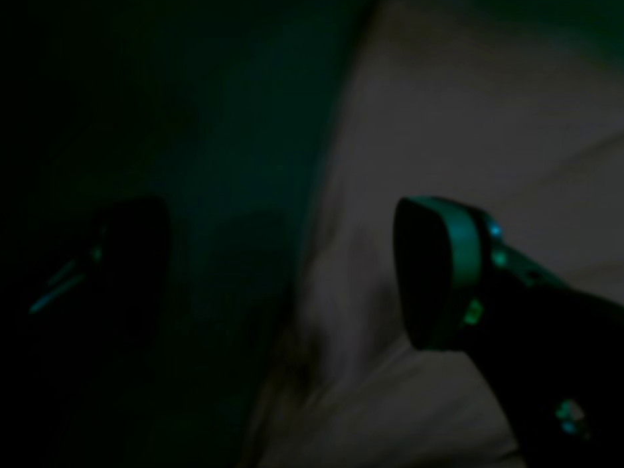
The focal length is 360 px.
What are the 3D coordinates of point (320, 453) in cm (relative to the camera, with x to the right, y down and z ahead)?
(0.5, 11.9, 19.4)

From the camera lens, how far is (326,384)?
0.189 meters

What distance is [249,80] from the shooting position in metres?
0.154

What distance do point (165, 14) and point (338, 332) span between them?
0.162 meters

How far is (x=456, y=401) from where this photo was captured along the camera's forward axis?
224 millimetres

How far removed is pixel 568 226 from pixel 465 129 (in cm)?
10.5

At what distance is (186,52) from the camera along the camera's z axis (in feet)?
0.472

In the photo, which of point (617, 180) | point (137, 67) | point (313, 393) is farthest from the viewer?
point (617, 180)

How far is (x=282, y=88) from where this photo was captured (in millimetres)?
160

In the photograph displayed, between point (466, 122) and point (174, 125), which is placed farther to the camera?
point (466, 122)

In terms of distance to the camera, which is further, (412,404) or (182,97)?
(412,404)

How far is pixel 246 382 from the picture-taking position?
0.173m

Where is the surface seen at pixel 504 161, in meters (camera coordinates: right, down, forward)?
(0.107, -0.041, 0.210)

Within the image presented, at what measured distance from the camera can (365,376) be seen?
0.196m

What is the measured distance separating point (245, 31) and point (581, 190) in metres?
0.224

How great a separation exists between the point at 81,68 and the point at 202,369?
0.135 m

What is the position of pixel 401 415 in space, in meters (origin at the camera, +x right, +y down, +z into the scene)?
(0.051, 0.104, 0.210)

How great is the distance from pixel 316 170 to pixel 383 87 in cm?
5.3

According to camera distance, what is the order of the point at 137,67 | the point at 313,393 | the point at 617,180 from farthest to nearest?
the point at 617,180 → the point at 313,393 → the point at 137,67

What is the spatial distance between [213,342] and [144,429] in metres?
0.050

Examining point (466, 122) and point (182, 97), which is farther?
point (466, 122)

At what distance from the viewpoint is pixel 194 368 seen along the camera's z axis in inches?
6.39

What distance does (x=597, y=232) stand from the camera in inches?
9.90
